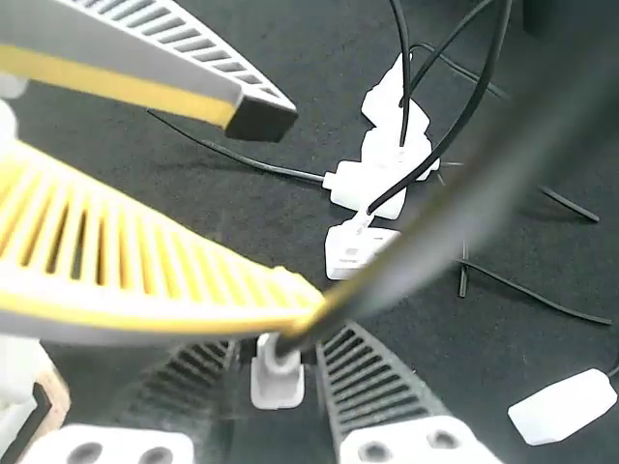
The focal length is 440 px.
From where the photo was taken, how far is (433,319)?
26.5cm

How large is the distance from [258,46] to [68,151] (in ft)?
0.554

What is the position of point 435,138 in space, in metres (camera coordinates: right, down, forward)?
(0.099, -0.066, 0.333)

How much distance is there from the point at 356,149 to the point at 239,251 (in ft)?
0.382

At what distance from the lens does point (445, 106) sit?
349 mm

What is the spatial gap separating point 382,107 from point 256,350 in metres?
0.255

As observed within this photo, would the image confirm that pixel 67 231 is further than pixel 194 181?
No

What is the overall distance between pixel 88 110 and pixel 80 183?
0.934 ft

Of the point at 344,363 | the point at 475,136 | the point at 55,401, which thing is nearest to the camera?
the point at 344,363

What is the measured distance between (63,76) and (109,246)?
2.02 inches

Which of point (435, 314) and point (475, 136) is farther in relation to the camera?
point (475, 136)

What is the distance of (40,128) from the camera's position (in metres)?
0.307

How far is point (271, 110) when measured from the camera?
11.3 cm

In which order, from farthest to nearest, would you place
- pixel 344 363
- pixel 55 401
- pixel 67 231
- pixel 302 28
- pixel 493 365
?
pixel 302 28, pixel 493 365, pixel 55 401, pixel 344 363, pixel 67 231

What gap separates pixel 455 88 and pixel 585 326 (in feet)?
0.661

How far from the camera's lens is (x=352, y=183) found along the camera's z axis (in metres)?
0.299

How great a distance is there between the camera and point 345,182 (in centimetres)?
30.0

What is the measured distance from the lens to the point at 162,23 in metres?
0.100

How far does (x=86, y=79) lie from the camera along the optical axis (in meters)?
0.100

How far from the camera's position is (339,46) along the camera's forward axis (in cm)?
37.2

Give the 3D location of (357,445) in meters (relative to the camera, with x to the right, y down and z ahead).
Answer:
(0.009, 0.037, 0.073)

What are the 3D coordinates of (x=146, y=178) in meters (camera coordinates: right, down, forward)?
(-0.105, -0.031, 0.294)
